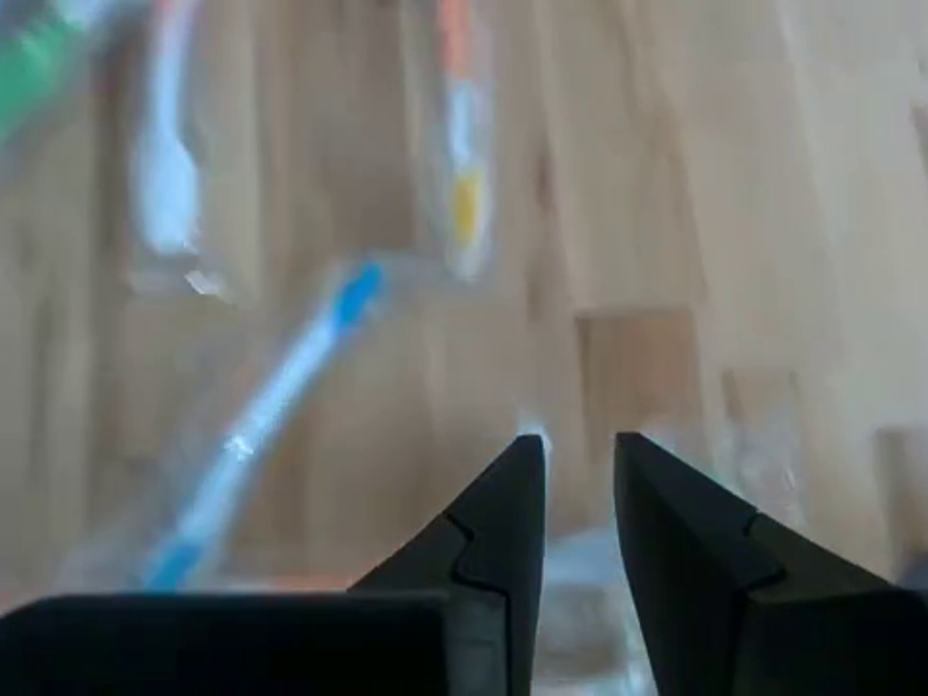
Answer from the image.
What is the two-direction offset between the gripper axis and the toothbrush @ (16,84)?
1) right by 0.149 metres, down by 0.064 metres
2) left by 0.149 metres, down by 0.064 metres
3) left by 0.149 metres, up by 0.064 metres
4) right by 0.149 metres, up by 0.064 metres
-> 3
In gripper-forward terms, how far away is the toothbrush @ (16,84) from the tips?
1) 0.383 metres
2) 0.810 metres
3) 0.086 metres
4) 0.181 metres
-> 3
